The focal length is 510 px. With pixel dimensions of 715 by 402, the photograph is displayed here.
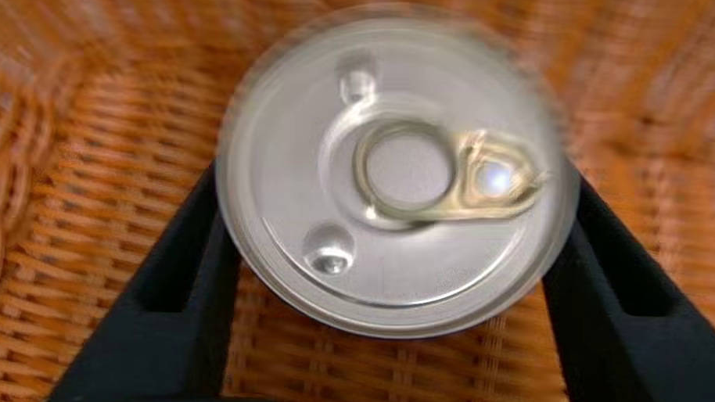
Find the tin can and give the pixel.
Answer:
[393,170]

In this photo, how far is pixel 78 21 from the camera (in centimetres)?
16.1

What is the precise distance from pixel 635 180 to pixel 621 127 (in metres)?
0.018

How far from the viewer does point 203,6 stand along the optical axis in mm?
156

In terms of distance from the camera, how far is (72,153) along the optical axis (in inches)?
6.46

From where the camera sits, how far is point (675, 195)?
164mm

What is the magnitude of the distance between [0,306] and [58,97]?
0.069 m

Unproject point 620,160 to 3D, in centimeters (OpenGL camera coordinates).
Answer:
(8.6, 1.3, -16.9)

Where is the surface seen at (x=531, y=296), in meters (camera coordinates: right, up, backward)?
(0.050, -0.028, -0.151)

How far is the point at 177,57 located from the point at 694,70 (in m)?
0.162

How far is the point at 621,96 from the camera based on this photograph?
0.157 meters

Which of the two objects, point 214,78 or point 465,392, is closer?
point 465,392

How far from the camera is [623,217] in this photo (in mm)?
161

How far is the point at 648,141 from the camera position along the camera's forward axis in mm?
167

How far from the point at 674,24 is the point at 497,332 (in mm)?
96

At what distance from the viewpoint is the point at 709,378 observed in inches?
2.82

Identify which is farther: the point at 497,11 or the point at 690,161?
the point at 690,161

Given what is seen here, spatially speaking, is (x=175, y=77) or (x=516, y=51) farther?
(x=175, y=77)
